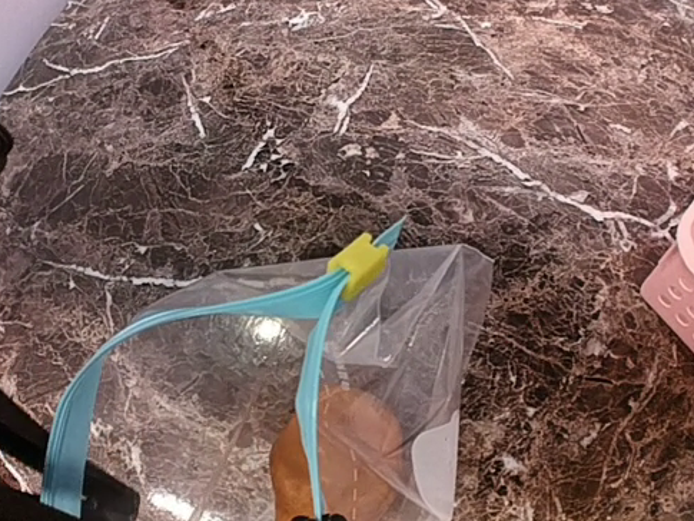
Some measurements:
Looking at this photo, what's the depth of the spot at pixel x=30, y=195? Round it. Close to 40 centimetres.
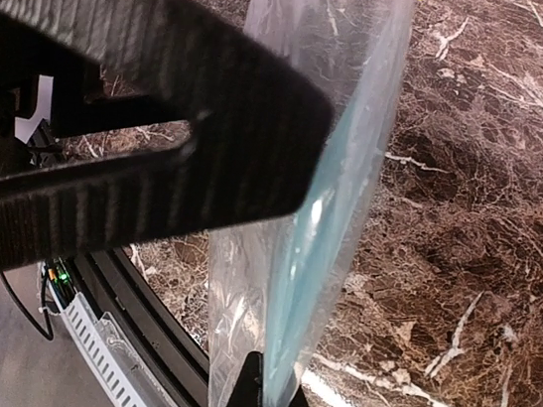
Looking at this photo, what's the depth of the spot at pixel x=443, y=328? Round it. Close to 21 centimetres.
